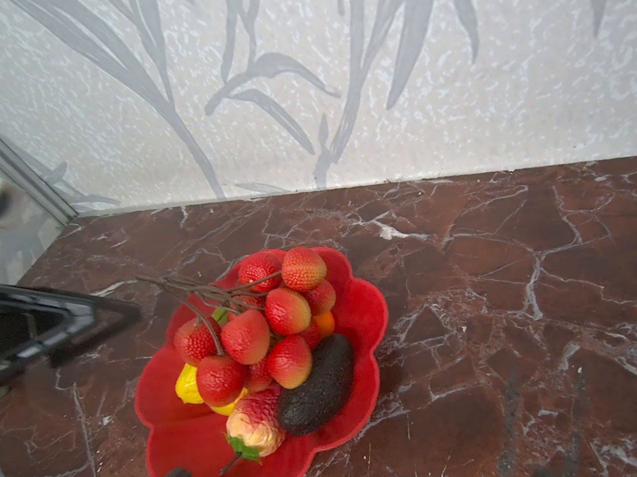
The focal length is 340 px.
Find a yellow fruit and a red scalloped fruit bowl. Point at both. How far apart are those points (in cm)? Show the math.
Yellow fruit: at (186, 391), depth ~ 33.3 cm
Red scalloped fruit bowl: at (186, 437), depth ~ 31.6 cm
Difference across the image ~ 3.6 cm
Depth difference = 33.3 - 31.6 = 1.7 cm
Total distance = sqrt(difference across the image**2 + depth difference**2) = sqrt(3.6**2 + 1.7**2) = 4.0 cm
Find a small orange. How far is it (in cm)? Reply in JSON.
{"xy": [324, 320], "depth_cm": 34.1}
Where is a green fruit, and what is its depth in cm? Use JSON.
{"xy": [314, 402], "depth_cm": 28.5}
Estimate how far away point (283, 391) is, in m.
0.298
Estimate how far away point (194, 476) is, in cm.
28.2
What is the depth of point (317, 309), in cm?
33.0
